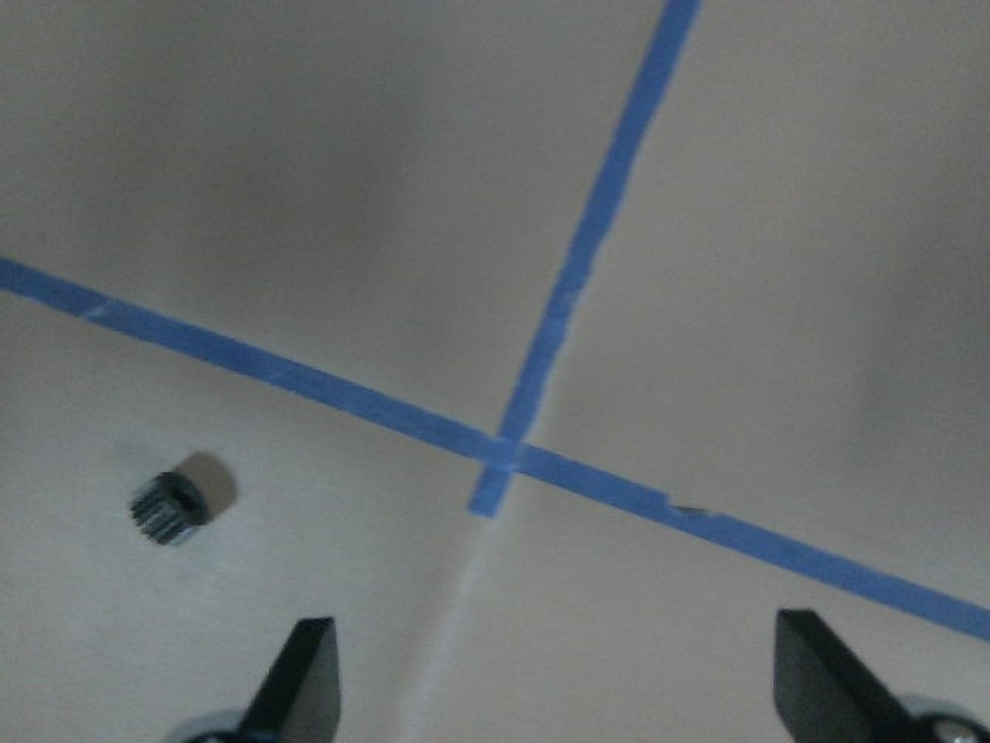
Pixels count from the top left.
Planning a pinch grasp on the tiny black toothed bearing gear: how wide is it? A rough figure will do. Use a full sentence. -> The real-world width of the tiny black toothed bearing gear is close to 0.02 metres.
